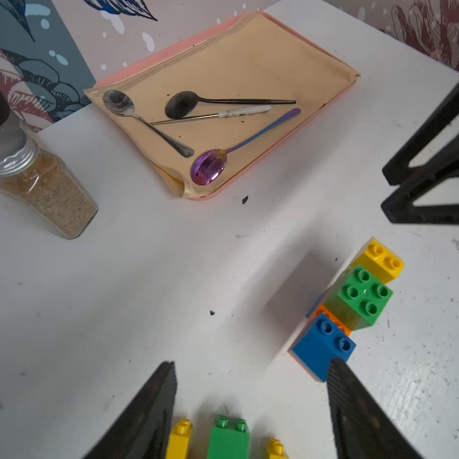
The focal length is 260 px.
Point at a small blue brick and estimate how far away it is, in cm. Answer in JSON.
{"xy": [322, 343], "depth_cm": 18.6}
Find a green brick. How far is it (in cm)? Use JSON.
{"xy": [355, 301], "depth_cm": 19.0}
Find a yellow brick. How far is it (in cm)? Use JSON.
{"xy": [378, 260], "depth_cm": 21.8}
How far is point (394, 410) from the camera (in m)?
0.246
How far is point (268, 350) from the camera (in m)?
0.262
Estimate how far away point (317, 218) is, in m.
0.335
